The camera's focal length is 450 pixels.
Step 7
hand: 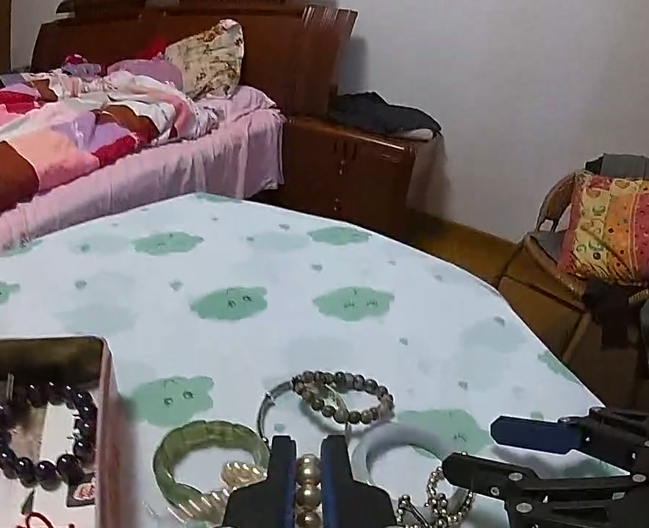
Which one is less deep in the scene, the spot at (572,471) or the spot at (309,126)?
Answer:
The spot at (572,471)
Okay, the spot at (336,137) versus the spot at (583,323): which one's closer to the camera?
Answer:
The spot at (583,323)
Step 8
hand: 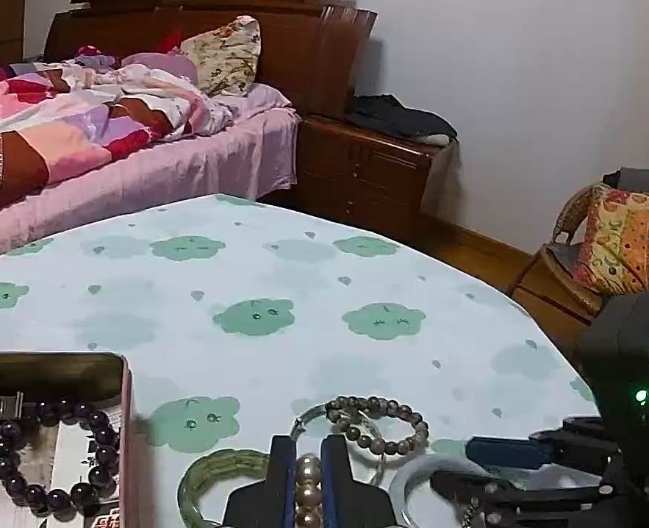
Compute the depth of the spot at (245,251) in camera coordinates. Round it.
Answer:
Approximately 0.4 metres
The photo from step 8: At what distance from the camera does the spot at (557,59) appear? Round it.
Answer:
Approximately 1.5 metres
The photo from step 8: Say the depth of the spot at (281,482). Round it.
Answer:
Approximately 0.1 metres
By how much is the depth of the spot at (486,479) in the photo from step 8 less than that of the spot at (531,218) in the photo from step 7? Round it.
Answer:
1.7 metres
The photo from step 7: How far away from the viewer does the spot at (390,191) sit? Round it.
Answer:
Approximately 1.7 metres
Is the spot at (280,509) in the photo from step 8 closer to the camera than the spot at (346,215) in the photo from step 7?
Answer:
Yes
